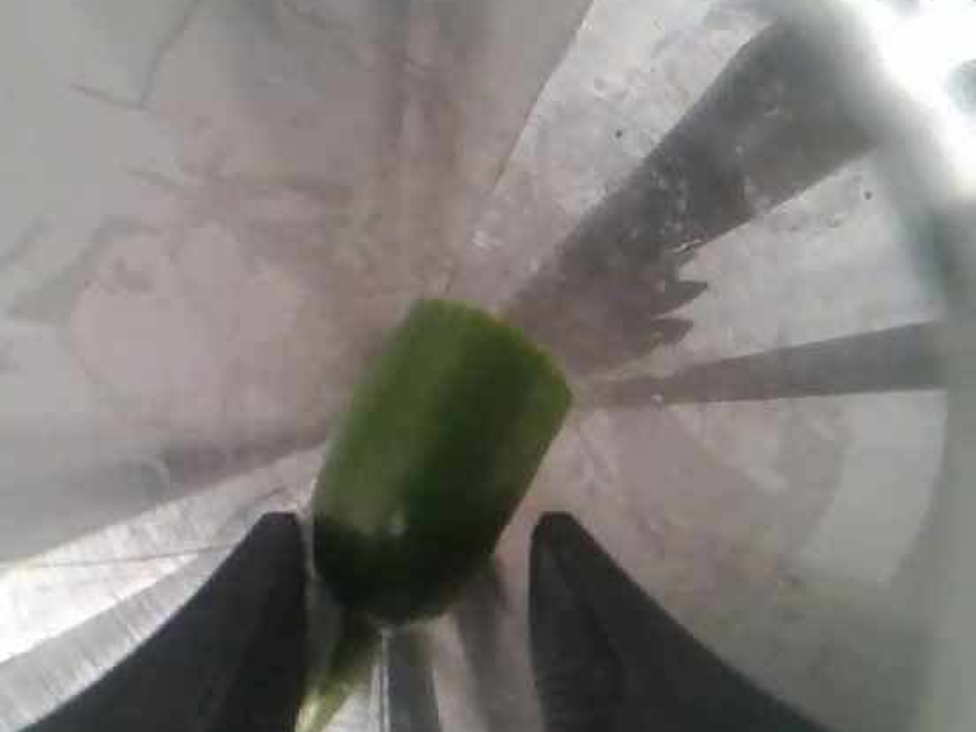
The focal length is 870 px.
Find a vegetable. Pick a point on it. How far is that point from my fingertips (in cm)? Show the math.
Where the fingertips would meet: at (418, 576), depth ≈ 12.0 cm
Vegetable: at (437, 457), depth ≈ 11.4 cm
Forward = object depth − fingertip depth = 11.4 − 12.0 = -0.6 cm
Right of the fingertips ≈ 0.2 cm
Down from the fingertips ≈ -1.7 cm
Straight-line distance = √(forward² + right² + down²) = √((-0.6)² + 0.2² + (-1.7)²) = 1.8 cm
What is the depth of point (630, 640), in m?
0.084
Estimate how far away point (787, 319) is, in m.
0.159
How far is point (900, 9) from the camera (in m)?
0.173
